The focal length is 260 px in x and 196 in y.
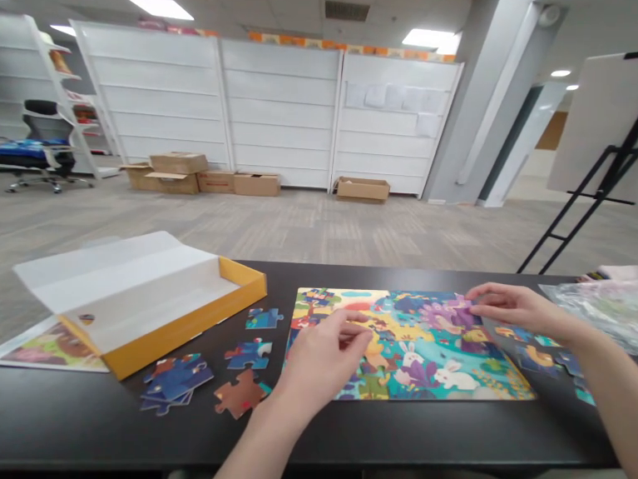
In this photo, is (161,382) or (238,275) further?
(238,275)

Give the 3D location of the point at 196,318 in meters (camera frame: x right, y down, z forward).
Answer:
(-0.165, 0.142, 0.367)

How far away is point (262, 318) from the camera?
41.1cm

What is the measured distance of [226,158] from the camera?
292.6 cm

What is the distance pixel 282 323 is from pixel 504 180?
11.651 feet

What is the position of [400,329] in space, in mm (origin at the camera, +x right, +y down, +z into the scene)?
(127, 185, 391)

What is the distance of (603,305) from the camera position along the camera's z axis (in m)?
0.433

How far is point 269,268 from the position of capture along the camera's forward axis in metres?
1.555

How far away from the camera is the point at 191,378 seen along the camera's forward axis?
30.8cm

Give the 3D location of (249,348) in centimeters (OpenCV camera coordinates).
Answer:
(-9.2, 19.3, 35.8)

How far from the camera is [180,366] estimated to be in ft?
1.065

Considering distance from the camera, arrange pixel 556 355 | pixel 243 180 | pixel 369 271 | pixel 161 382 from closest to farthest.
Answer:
pixel 161 382 < pixel 556 355 < pixel 369 271 < pixel 243 180

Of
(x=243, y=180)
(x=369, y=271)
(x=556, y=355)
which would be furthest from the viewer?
(x=243, y=180)

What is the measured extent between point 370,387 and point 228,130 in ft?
10.206

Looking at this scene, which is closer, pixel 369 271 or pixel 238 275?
pixel 238 275

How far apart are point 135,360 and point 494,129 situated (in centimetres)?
339.1

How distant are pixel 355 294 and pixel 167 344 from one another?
290 mm

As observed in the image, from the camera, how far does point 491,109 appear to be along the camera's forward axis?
2.300 metres

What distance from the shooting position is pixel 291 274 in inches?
61.53

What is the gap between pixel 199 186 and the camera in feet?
9.338

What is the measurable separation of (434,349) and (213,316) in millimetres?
323

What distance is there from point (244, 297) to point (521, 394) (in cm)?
40.4
